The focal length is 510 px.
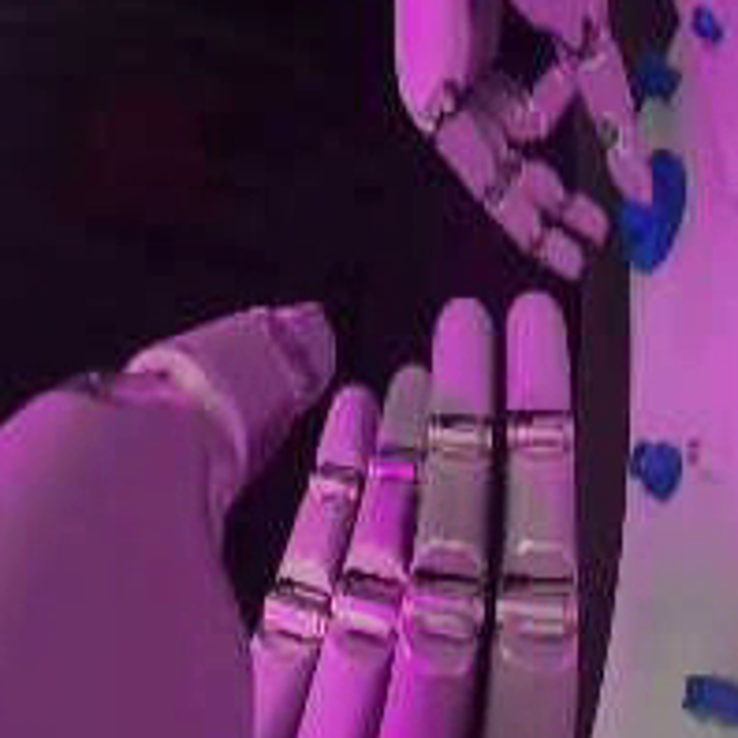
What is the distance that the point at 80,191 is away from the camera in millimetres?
830

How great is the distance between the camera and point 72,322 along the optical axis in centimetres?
73.0

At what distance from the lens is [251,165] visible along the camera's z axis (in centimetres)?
86.6

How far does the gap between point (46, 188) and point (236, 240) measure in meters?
0.416

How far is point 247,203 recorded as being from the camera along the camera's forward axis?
83.5cm

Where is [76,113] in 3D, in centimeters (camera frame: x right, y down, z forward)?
(-57.6, -46.4, 90.7)

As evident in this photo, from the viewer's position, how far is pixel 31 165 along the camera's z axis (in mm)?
852

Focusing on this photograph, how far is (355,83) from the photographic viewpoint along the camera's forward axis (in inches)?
37.50

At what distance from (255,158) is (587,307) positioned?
2.101 ft

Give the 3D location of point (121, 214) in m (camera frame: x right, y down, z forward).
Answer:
(-0.423, -0.237, 0.814)

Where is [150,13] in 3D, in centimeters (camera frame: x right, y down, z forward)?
(-45.5, -70.5, 104.0)

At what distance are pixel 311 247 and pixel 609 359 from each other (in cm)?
54.4

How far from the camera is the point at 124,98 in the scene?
3.036 ft

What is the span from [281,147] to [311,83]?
150 mm

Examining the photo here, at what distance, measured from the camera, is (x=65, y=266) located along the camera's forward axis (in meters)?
0.768

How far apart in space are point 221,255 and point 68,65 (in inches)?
24.94

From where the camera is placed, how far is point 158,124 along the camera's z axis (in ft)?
2.944
